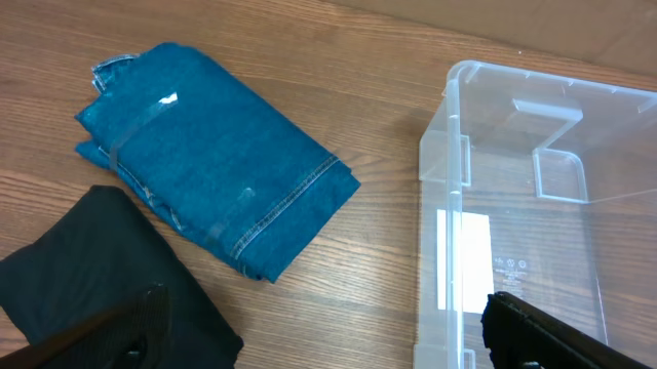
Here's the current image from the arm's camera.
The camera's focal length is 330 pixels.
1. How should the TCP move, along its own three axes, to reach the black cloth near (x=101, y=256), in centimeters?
23.1 centimetres to the left, then 13.9 centimetres down, then 19.6 centimetres forward
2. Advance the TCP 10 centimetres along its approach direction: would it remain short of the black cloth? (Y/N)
Y
